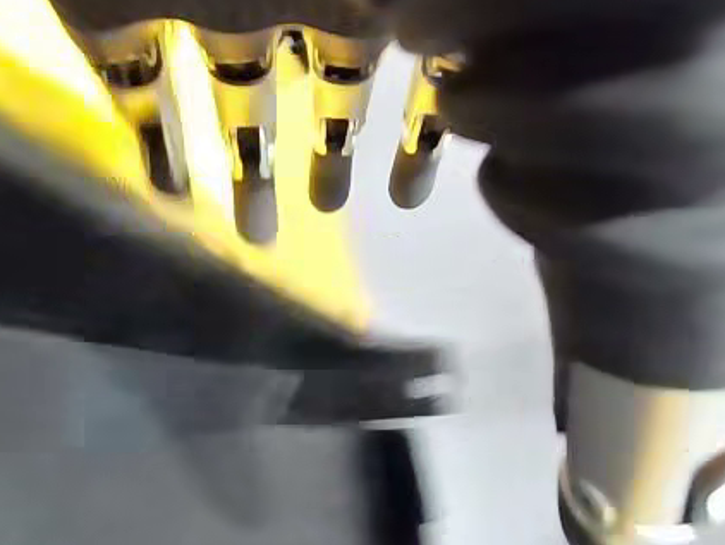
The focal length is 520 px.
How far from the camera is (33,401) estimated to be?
6.42 inches

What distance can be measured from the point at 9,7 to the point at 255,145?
0.104 metres

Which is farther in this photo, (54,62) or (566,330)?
(54,62)

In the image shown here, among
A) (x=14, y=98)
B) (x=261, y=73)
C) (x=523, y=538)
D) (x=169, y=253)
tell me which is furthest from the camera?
(x=523, y=538)

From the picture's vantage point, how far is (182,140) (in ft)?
0.458

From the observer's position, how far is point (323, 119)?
125 millimetres

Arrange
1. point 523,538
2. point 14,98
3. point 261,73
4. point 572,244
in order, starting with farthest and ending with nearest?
point 523,538
point 14,98
point 261,73
point 572,244

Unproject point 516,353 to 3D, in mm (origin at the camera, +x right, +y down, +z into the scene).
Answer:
(178, 95, 616)

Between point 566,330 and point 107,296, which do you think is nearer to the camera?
point 566,330

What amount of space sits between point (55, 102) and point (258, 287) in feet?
0.346

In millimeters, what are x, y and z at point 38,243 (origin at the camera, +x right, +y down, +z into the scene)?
(-106, -10, 162)

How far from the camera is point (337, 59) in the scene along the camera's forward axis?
11.4 cm

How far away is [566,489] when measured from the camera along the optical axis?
10.1 cm

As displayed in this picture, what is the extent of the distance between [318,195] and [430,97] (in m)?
0.041

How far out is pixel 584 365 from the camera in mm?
76

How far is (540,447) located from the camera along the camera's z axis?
1.918 feet

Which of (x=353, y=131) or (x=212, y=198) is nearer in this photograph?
(x=353, y=131)

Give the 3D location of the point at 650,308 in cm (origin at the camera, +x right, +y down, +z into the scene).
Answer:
(3.4, 0.5, 6.5)

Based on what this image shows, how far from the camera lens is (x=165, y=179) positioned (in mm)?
140

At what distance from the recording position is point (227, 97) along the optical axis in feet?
0.391

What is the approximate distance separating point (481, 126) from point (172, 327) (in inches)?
7.01

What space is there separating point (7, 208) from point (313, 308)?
144mm
